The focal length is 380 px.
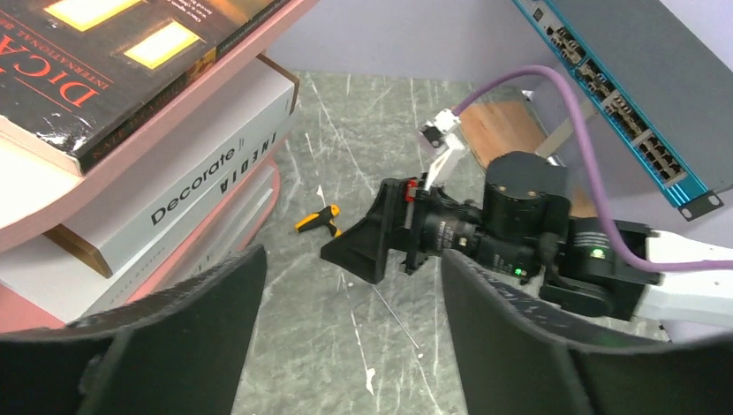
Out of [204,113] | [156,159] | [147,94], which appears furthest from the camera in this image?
[204,113]

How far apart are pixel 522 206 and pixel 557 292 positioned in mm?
85

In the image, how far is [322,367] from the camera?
1.623ft

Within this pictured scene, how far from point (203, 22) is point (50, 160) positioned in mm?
106

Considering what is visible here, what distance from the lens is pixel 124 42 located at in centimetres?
18.2

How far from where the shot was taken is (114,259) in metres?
0.25

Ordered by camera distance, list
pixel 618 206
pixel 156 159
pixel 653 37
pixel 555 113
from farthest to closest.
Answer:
1. pixel 555 113
2. pixel 618 206
3. pixel 653 37
4. pixel 156 159

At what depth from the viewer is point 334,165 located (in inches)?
26.39

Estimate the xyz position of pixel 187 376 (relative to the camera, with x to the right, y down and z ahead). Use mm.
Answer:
(-42, 40, 90)

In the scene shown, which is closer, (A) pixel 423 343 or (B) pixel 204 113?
(B) pixel 204 113

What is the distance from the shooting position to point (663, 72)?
54.0 centimetres

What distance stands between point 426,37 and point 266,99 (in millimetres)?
557

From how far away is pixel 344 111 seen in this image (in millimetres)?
745

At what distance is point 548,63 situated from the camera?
3.083 feet

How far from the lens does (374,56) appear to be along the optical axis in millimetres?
786

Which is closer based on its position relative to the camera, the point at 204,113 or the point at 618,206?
the point at 204,113

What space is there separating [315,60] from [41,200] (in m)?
0.67

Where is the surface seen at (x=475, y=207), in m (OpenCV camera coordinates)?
(0.106, 0.001, 0.369)

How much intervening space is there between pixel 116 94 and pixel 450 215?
0.28 metres

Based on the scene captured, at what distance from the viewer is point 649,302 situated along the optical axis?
11.77 inches

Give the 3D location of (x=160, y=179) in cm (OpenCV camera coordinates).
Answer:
(-14.0, -1.9, 25.7)

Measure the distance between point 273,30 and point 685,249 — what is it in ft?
1.17
